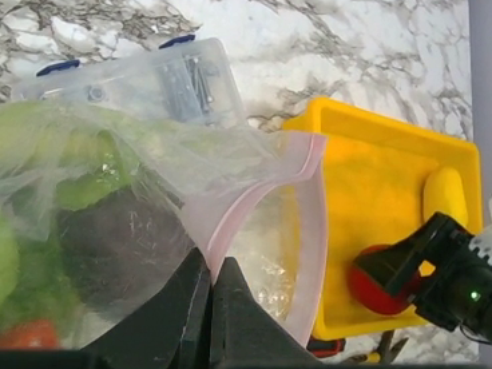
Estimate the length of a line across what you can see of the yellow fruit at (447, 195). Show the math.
Physical span ≈ 5.7 cm
Edges: (423, 195), (464, 195)
Apparent span = 464 - 423 = 41 px
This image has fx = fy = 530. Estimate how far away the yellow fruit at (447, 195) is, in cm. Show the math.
Distance from the camera = focal length · physical span / apparent span = 530 · 5.7 / 41 = 73.7 cm
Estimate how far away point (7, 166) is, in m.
0.238
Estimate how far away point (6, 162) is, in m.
0.240
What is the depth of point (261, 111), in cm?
56.9
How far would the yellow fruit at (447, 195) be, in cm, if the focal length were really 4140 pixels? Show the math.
Distance from the camera = focal length · physical span / apparent span = 4140 · 5.7 / 41 = 575.6 cm
